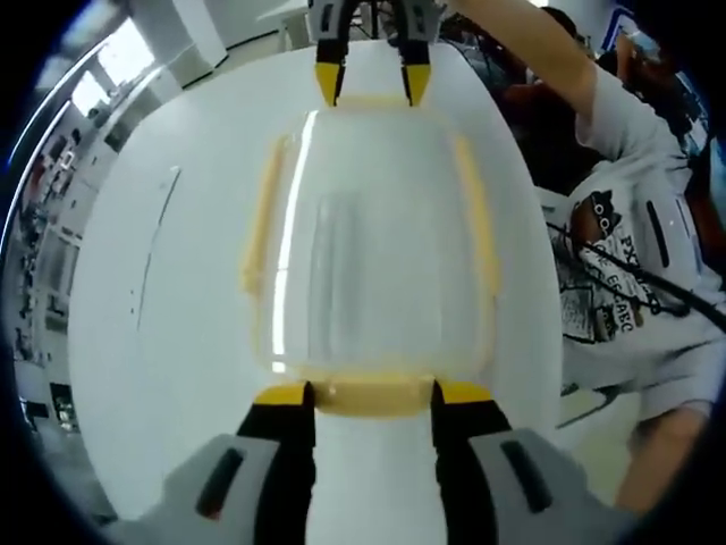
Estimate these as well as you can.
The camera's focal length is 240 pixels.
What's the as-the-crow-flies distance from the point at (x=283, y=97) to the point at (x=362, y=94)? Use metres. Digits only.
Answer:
0.158
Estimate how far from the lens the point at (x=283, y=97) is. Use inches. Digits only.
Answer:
13.6
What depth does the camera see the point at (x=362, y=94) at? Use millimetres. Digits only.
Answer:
322
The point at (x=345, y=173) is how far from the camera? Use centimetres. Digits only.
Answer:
20.9
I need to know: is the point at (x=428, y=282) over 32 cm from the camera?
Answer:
No
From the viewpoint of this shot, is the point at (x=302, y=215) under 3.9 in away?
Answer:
No
